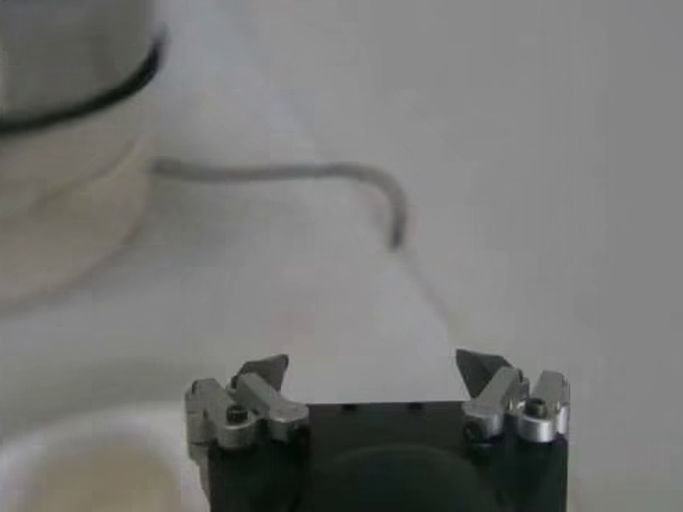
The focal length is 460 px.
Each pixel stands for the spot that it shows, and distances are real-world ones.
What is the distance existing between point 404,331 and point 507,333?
0.098 metres

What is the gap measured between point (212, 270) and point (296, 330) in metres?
0.090

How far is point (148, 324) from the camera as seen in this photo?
35.0 cm

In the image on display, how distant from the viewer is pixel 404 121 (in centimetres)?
49.1

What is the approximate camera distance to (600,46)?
32.0cm

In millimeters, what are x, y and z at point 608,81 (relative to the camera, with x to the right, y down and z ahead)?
(192, -125, 321)

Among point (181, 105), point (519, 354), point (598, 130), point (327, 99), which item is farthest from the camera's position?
point (327, 99)

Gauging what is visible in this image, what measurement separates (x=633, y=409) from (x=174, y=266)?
38.6cm

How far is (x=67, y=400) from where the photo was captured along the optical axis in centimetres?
29.9

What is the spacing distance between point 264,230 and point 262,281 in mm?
64

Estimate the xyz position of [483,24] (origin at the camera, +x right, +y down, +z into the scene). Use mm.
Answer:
(119, -194, 382)

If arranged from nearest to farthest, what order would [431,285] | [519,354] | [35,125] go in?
[35,125] → [519,354] → [431,285]

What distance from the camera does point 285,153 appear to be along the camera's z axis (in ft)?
1.772

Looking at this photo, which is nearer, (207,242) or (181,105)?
(207,242)

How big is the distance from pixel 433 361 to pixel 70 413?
0.278 metres

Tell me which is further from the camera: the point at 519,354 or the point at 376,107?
the point at 376,107

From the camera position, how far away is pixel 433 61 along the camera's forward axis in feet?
1.441

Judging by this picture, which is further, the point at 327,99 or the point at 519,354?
the point at 327,99

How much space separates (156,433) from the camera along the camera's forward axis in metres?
0.288

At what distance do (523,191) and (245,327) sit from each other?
25.7cm

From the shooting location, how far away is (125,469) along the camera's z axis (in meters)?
0.272

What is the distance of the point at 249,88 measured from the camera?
23.36 inches

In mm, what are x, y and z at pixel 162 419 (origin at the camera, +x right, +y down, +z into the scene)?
(-113, 103, 293)
